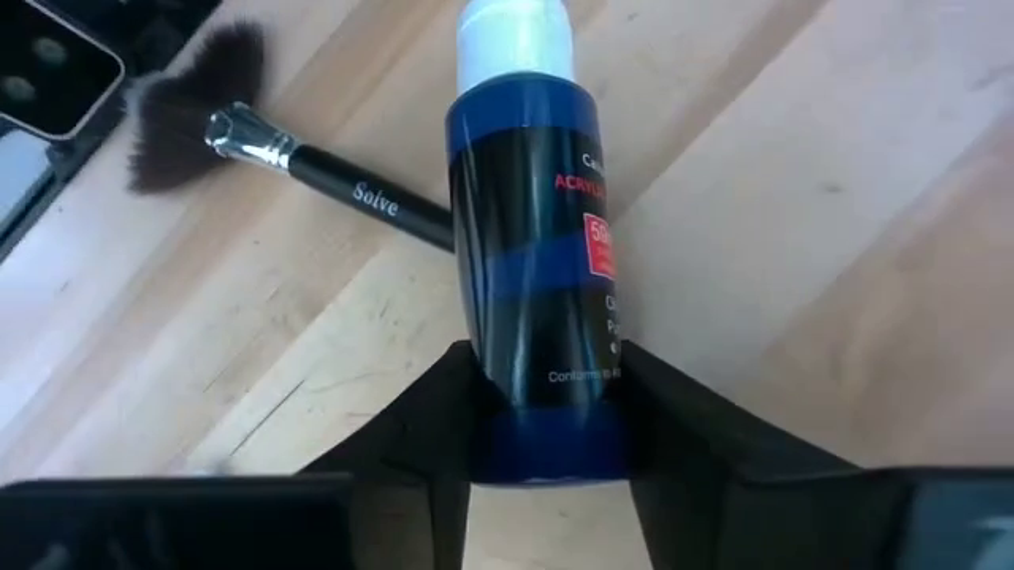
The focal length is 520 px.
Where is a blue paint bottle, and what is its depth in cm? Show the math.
Location: (529, 239)
Endpoints: (455, 247), (609, 234)
Apparent span = sqrt((609 - 455)**2 + (247 - 234)**2) = 155 px
Real span ~ 3.0 cm
Depth = focal length * real span / apparent span = 520 * 3.0 / 155 = 10.1 cm
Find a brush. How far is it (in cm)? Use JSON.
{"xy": [301, 151], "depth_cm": 15.6}
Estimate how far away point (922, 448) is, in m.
0.096
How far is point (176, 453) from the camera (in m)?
0.161
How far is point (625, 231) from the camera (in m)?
0.126
